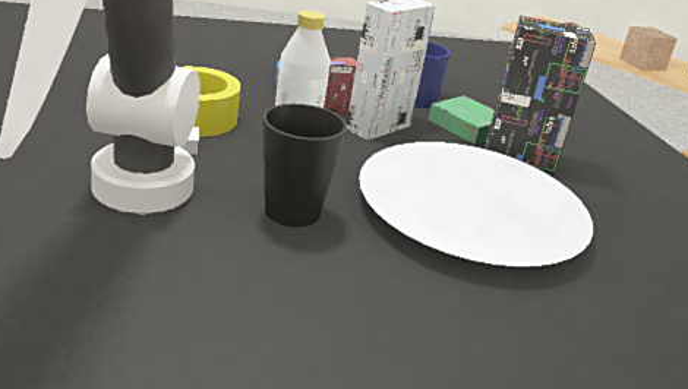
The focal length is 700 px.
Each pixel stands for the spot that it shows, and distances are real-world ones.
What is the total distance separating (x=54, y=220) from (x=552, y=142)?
1.880 ft

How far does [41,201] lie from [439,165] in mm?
442

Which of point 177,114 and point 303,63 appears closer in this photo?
point 177,114

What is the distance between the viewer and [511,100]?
2.773 ft

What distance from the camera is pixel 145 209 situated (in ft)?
2.20

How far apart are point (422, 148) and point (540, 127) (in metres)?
0.15

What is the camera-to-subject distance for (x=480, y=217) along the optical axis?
761 millimetres

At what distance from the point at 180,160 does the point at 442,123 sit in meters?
0.40

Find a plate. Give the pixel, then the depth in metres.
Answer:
(476, 204), 0.785 metres

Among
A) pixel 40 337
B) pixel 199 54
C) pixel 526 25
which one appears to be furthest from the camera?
pixel 199 54

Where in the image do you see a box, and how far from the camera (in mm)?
(463, 117), 941 mm

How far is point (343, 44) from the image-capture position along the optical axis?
4.014 feet

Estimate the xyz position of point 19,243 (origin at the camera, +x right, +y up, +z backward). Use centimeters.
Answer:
(-28.1, -4.2, -60.9)

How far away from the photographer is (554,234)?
0.74 m

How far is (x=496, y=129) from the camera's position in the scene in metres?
0.87

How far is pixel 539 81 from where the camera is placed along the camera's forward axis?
2.714 ft

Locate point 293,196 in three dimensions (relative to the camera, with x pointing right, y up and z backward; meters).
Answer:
(-0.048, -0.002, -0.673)

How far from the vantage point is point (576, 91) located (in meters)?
0.82

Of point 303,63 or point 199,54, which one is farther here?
point 199,54
